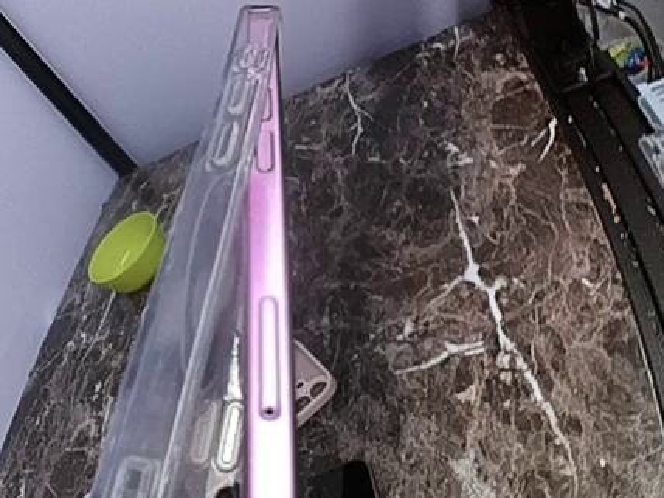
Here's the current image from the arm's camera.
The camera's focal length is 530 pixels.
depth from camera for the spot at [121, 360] Roughly 559 mm.
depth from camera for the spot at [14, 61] Roughly 784 mm.
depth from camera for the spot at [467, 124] Roughly 535 mm.
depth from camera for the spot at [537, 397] Roughly 326 mm.
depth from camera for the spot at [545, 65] Roughly 518 mm.
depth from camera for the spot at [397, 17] Roughly 727 mm.
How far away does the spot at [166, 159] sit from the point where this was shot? Roughly 857 mm.
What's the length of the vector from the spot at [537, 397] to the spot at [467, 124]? Roughly 307 mm.
